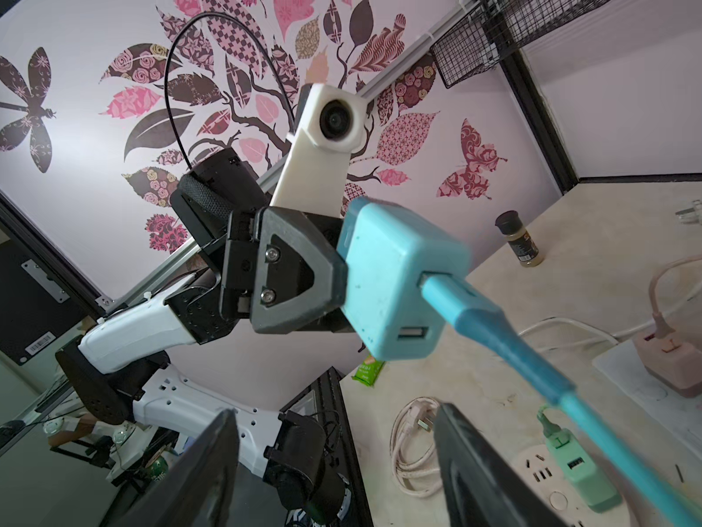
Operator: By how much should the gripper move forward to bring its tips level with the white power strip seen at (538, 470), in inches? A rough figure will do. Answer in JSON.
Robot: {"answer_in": 5}
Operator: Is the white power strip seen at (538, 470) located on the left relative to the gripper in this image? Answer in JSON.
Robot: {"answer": false}
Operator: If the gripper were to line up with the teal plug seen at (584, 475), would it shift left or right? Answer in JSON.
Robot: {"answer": "right"}
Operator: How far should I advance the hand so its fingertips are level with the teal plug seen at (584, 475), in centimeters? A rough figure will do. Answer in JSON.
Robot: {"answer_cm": 8}
